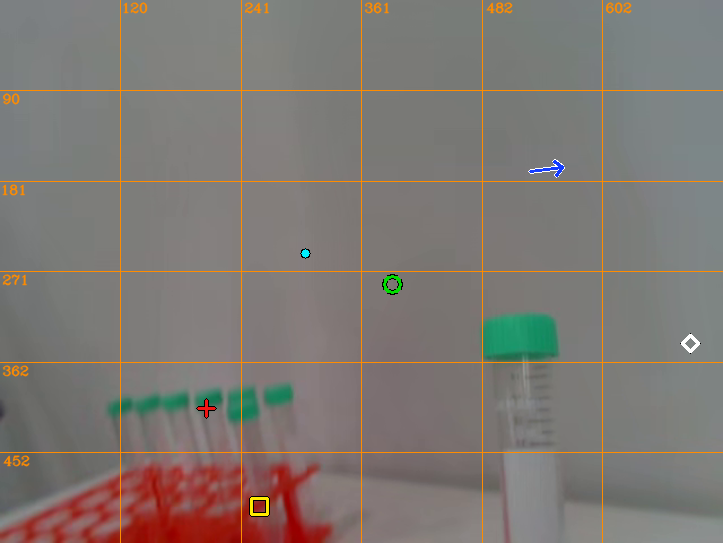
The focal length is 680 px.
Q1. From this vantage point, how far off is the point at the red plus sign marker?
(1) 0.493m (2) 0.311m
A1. 1

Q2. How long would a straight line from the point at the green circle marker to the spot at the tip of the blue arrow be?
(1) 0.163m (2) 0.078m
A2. 1

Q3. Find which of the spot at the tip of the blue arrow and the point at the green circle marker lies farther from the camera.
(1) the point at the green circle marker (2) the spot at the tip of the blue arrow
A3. 1

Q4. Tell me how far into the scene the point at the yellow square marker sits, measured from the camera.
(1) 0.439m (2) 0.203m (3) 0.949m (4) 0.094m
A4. 1

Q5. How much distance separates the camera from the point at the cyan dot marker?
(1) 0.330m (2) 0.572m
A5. 2

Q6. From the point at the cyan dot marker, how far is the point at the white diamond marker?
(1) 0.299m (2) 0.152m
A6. 1

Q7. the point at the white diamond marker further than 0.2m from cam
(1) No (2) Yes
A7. 2

